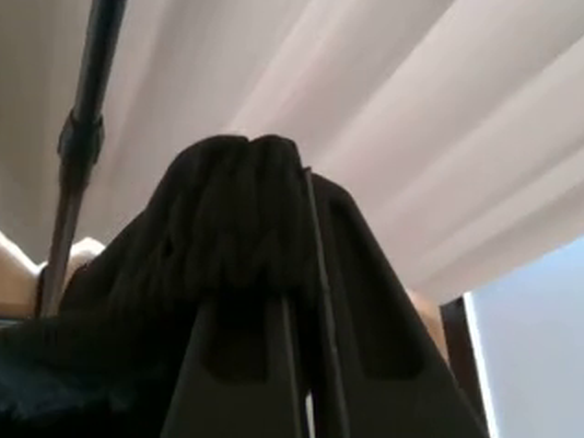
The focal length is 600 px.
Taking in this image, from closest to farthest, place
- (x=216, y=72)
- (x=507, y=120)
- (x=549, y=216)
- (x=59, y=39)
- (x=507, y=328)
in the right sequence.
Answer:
1. (x=59, y=39)
2. (x=216, y=72)
3. (x=507, y=120)
4. (x=549, y=216)
5. (x=507, y=328)

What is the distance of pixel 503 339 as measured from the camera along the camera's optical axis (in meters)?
1.39

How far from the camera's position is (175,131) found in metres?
0.86

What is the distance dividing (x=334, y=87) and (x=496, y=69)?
198mm

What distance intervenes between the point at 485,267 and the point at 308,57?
842 mm

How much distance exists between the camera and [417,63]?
0.72 metres

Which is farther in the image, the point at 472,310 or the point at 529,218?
the point at 472,310

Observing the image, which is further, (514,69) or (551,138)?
(551,138)

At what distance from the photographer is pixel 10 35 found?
0.68 meters

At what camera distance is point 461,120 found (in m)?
0.86

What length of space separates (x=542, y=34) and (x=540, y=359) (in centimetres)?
80.0

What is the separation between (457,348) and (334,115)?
90.9 cm

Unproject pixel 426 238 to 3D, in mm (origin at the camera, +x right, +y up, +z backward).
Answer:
(270, -39, -1251)

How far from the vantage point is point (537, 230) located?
1.23 metres

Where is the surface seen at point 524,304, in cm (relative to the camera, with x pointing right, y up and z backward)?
(50.0, -18.6, -134.8)

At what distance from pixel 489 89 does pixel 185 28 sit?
0.40 m

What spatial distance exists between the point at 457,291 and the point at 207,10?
41.67 inches

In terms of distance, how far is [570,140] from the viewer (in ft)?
3.07

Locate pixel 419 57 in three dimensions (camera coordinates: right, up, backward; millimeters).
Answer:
(146, 188, -714)

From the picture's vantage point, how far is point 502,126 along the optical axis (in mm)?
884

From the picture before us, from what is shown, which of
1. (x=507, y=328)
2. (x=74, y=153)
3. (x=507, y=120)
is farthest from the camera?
(x=507, y=328)

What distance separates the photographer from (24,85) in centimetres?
73.2

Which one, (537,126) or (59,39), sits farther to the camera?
(537,126)
